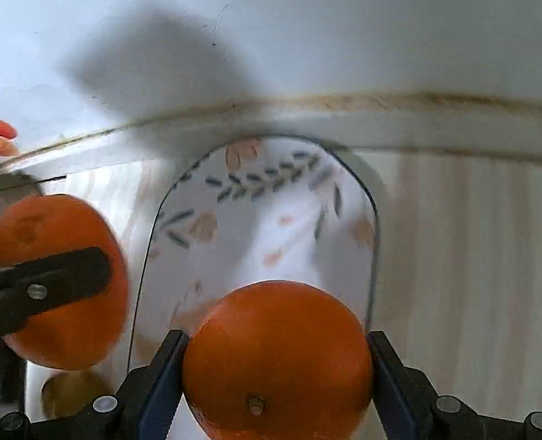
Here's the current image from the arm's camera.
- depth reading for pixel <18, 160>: 34.9 centimetres
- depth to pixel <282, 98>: 21.3 centimetres
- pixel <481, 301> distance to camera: 16.8 centimetres
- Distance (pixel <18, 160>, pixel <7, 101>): 13.9 centimetres
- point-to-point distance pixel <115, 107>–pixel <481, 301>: 30.1 centimetres
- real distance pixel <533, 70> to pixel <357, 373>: 18.3 centimetres
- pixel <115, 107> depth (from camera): 25.3 centimetres
